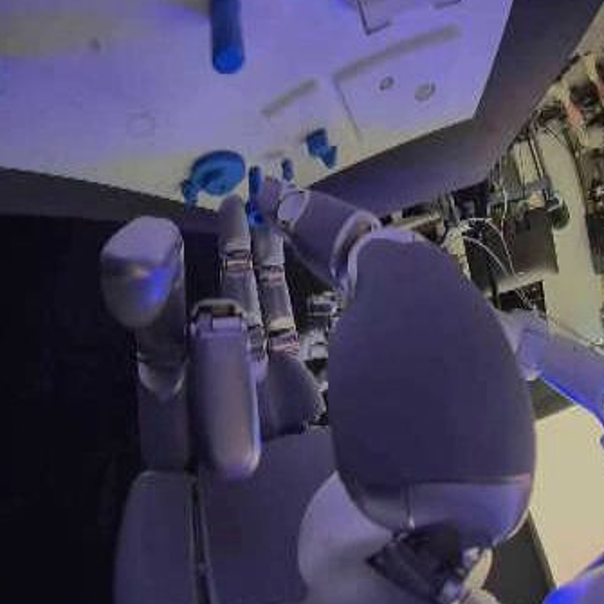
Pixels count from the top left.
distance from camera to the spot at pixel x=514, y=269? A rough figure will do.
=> The spot at pixel x=514, y=269 sits 111 cm from the camera.
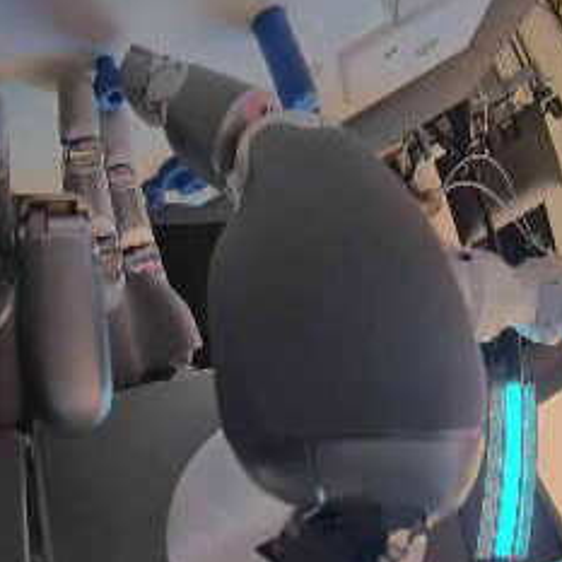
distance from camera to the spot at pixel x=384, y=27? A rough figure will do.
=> The spot at pixel x=384, y=27 sits 19 cm from the camera.
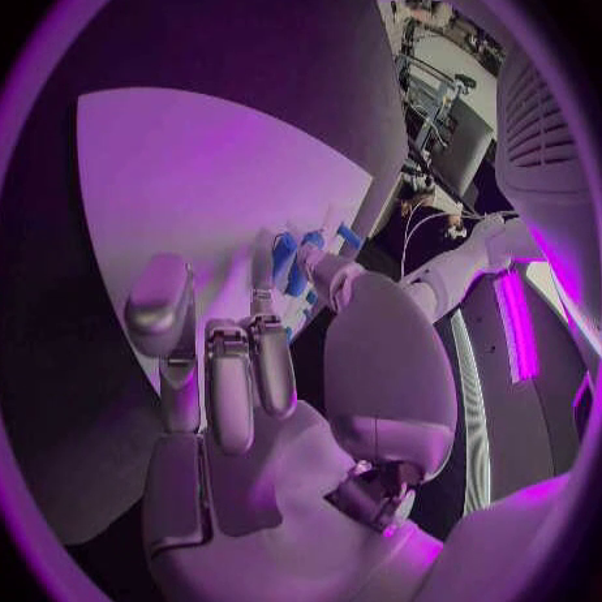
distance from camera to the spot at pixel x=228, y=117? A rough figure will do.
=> The spot at pixel x=228, y=117 sits 6 cm from the camera.
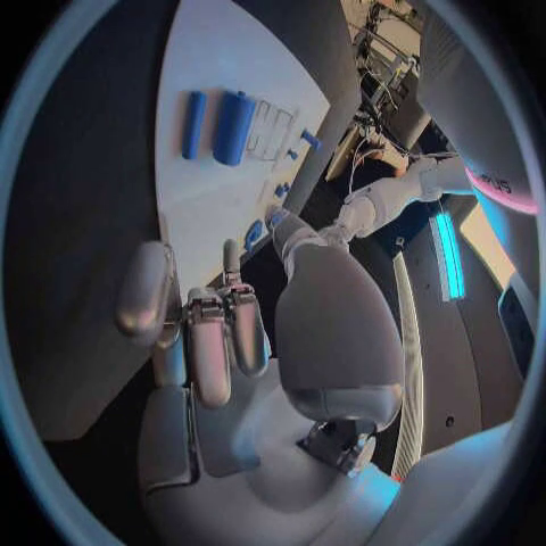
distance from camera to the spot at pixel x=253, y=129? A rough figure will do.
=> The spot at pixel x=253, y=129 sits 16 cm from the camera.
